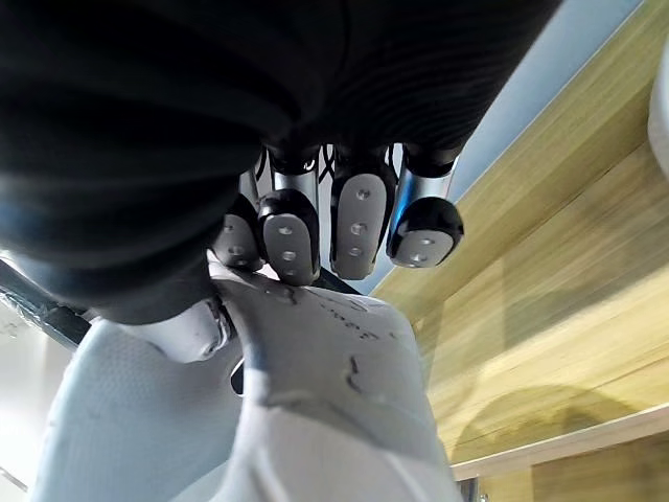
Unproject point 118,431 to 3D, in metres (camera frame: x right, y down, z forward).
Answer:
(-0.056, 0.045, 0.084)

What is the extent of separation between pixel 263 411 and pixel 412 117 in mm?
70

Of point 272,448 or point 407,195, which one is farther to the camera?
point 407,195

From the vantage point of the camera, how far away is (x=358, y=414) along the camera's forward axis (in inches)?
3.09

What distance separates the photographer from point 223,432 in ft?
0.31

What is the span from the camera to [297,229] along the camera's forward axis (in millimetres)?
93

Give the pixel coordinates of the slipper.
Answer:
[314,417]

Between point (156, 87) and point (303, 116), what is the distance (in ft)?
0.09

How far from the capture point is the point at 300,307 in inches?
4.11

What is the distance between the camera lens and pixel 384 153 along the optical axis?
0.270ft

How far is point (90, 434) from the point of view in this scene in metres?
0.08

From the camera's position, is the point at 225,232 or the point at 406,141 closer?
the point at 406,141

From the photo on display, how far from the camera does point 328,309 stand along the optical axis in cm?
11.1

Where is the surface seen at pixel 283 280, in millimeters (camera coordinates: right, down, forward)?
(-15, 6, 112)

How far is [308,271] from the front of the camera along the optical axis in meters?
0.11

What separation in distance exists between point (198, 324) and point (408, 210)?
6.7 centimetres

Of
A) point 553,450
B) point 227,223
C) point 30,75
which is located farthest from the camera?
point 553,450

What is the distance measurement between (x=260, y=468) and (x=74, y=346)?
0.32m
